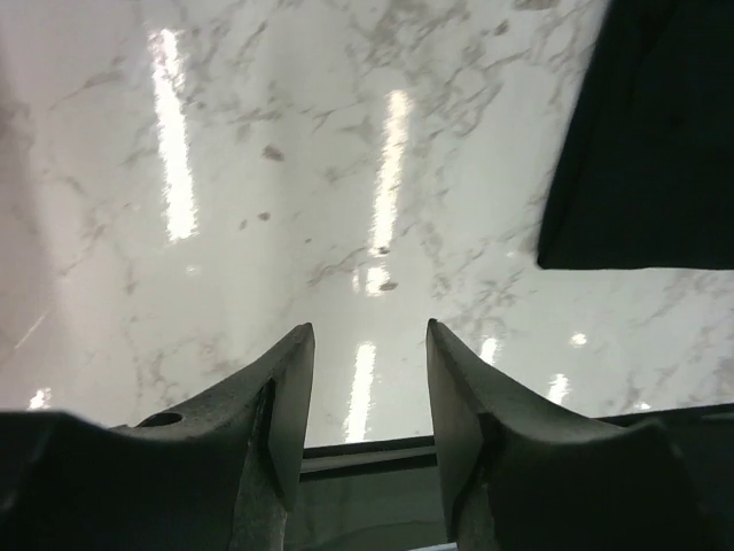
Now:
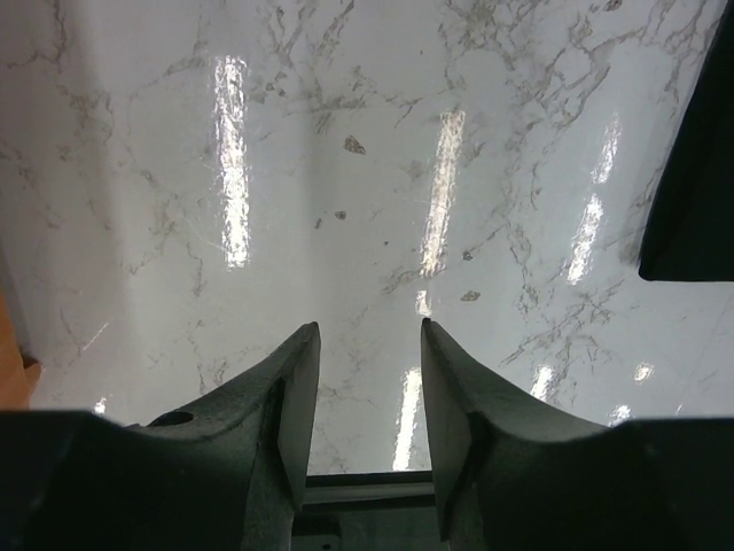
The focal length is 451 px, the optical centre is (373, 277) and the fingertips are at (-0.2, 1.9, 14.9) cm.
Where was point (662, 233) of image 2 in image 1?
[553, 228]
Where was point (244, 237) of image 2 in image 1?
[172, 238]
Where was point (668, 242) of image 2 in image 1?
[557, 236]
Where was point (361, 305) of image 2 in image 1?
[288, 297]
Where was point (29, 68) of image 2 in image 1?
out of view
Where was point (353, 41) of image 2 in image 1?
[267, 59]
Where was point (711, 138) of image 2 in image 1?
[590, 146]
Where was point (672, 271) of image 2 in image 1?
[564, 261]
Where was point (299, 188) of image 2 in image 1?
[223, 193]
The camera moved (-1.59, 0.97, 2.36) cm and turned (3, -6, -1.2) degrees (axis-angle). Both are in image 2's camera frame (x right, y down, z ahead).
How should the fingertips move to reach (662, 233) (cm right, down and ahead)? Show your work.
In image 1: (553, 228)
Lens distortion: small
Corrected for the turn = (553, 228) rotated by (-3, 6, 1.2) degrees = (610, 254)
Disparity in x = 610 - 662 = -52 px
Pixels from centre = 610 - 373 = 237 px
Depth = (focal length × move right - pixels from centre × move ahead) / disparity = (451 × (-1.59) - 237 × 2.36) / (-52) = (-717.09 - 559.32) / (-52) = -1276.41 / (-52) = 24.5 cm
Right of the camera ≈ 15.9 cm
Down from the camera ≈ -2.4 cm
Offset = (right, down, depth) - fingertips = (15.9, -2.4, 24.5) - (-0.2, 1.9, 14.9) = (16.1, -4.3, 9.6) cm
Between the fingers? no
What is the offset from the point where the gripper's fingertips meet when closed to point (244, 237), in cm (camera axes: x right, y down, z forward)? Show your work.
In image 1: (172, 238)
Lens distortion: small
Corrected for the turn = (172, 238) rotated by (-3, 6, 1.2) degrees = (227, 259)
Disparity in y = 259 - 237 = 22 px
Pixels from centre = 259 - 277 = -18 px
Depth = (focal length × move down - pixels from centre × move ahead) / disparity = (451 × 0.97 - (-18) × 2.36) / 22 = (437.47 - (-42.48)) / 22 = 479.95 / 22 = 21.8 cm
Right of the camera = (x - centre x) × depth / focal length = (244 - 373) × 21.8 / 451 = -6.2 cm
Down from the camera = (y - centre y) × depth / focal length = (237 - 277) × 21.8 / 451 = -1.9 cm
Offset = (right, down, depth) - fingertips = (-6.2, -1.9, 21.8) - (-0.2, 1.9, 14.9) = (-6.0, -3.8, 6.9) cm
Between the fingers? no
